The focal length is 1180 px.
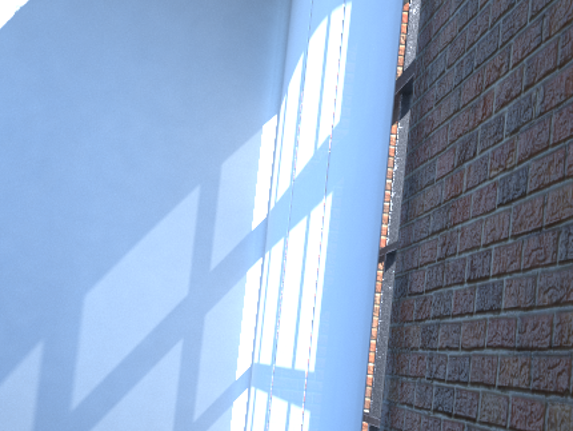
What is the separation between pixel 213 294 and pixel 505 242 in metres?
4.74

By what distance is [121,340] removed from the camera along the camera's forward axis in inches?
266

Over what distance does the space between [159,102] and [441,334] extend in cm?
457

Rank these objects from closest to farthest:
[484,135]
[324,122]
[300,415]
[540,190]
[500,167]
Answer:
1. [540,190]
2. [500,167]
3. [484,135]
4. [300,415]
5. [324,122]

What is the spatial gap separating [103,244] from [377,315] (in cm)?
169

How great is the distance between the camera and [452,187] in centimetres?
265

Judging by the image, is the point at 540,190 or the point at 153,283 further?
the point at 153,283

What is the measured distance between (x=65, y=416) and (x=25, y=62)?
6.87ft

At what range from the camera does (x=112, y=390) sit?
6.72 m

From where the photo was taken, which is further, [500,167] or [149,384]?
[149,384]

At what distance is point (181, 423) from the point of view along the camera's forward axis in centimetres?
674

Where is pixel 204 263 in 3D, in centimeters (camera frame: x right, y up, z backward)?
(-48, -28, -685)

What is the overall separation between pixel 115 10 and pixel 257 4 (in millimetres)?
845

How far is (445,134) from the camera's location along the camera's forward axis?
9.13 feet

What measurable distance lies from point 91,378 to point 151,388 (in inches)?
13.8

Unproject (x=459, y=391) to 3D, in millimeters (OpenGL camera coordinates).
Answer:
(337, -348, -2381)

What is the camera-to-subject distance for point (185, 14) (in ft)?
23.0

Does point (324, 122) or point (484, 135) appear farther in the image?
point (324, 122)

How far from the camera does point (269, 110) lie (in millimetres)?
6992

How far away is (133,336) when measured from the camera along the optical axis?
676cm

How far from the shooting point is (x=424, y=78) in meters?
3.11

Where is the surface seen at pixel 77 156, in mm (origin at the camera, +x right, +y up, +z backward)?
(-1220, 345, -6845)

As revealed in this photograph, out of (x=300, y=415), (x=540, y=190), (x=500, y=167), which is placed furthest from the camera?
(x=300, y=415)
